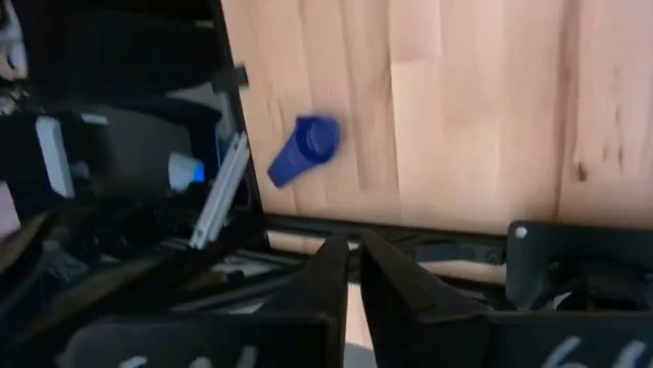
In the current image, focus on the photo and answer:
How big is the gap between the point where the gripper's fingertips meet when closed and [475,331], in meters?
0.067

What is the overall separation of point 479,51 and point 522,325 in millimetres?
287

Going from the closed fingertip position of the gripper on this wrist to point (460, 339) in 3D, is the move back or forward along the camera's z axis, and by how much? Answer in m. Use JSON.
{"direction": "back", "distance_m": 0.062}

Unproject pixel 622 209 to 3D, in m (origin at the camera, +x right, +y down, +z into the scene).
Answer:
(0.237, 0.019, 0.259)

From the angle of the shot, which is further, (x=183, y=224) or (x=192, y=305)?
(x=183, y=224)

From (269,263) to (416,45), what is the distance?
0.312 metres

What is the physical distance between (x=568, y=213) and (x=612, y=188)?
35 millimetres

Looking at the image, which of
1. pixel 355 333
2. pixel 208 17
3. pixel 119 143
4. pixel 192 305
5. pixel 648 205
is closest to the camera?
pixel 648 205

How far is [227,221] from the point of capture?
0.429 m

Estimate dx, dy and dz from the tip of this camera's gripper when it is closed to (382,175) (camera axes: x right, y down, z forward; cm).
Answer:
(5.2, -2.9, 24.2)

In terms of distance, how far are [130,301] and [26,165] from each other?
1177 mm

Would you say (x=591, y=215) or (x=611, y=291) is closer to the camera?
(x=611, y=291)

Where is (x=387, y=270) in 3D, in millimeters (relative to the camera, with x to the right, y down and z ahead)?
(15, 20, 77)

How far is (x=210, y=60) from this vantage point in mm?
415

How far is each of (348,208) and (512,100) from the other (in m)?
0.197

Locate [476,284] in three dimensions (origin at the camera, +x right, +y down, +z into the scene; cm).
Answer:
(15.6, 10.1, 33.4)

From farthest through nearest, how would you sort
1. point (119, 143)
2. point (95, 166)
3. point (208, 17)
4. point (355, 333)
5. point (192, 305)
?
point (95, 166) > point (119, 143) > point (355, 333) > point (208, 17) > point (192, 305)

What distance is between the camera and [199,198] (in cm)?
51.4

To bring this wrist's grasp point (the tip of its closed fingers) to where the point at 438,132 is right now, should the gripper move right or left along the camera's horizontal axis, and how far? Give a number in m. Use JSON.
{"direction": "right", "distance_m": 0.097}

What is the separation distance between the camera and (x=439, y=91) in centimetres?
29.6

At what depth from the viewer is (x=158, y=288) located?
0.319 meters

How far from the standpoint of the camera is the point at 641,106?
0.767ft

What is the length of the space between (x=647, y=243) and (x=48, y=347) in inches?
18.50

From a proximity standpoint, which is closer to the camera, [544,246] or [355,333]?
[544,246]

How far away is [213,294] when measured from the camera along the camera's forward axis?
323 millimetres

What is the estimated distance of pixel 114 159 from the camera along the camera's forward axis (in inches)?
38.92

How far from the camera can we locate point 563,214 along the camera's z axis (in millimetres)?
281
